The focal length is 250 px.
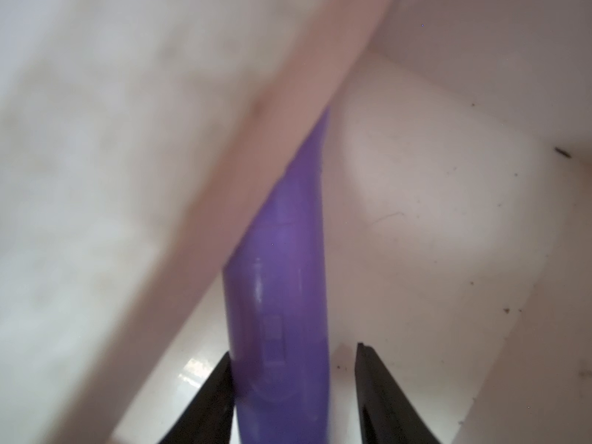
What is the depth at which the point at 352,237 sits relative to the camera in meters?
0.106

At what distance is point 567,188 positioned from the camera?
0.099 m

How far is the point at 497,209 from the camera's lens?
10.1 centimetres

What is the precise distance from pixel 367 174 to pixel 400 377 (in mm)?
82

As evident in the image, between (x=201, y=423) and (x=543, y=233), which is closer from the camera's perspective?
(x=201, y=423)

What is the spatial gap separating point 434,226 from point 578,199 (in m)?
0.055

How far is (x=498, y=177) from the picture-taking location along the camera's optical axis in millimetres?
100

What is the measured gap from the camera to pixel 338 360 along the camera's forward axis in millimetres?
108

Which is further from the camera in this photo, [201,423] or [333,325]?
[333,325]

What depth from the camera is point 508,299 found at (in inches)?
4.01

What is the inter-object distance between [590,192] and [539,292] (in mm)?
42

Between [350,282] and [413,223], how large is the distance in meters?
0.035

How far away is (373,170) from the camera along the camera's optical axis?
10.4 cm

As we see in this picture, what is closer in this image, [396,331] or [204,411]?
[204,411]

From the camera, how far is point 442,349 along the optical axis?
4.12 inches

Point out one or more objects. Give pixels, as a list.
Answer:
- purple microphone (282, 288)

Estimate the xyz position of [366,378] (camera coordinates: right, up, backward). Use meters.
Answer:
(0.021, -0.043, -0.074)

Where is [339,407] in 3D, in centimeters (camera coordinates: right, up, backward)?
(1.9, -7.5, -10.8)
